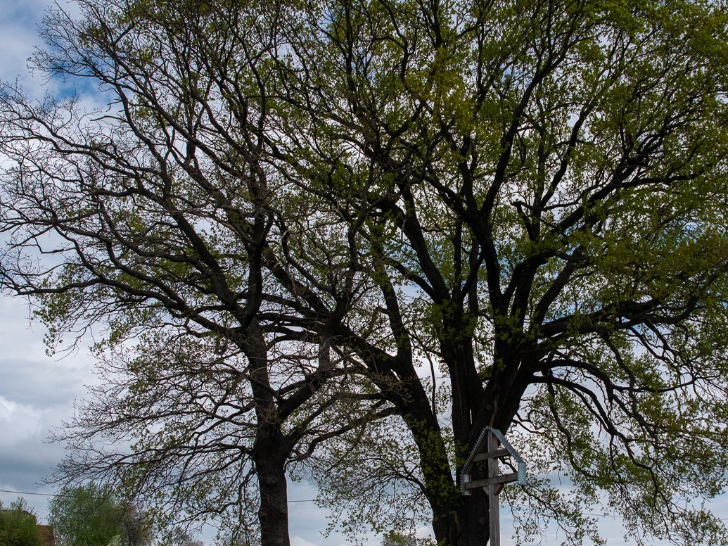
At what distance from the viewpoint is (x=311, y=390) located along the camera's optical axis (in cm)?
1629

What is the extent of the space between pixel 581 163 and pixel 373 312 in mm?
5469

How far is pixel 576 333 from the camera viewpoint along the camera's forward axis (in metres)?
17.1

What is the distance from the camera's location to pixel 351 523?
18919mm

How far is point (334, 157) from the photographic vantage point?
1770 centimetres

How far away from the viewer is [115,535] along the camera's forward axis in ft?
184

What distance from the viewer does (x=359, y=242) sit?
18.2m

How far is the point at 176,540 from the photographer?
16.3 meters

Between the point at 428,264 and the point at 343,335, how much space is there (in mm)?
3041

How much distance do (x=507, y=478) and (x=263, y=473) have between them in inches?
183

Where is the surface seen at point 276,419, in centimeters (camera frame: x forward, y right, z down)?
(1631, -153, 263)

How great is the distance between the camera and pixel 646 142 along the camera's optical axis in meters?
18.0

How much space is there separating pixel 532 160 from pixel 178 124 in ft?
24.3

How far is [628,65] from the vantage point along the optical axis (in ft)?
57.8

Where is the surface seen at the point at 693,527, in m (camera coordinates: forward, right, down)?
(17.46, 6.72, 5.19)

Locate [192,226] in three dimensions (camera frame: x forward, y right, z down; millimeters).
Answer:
(17722, -3249, -899)

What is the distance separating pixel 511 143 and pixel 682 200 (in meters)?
3.90

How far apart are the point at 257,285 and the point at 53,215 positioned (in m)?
3.88
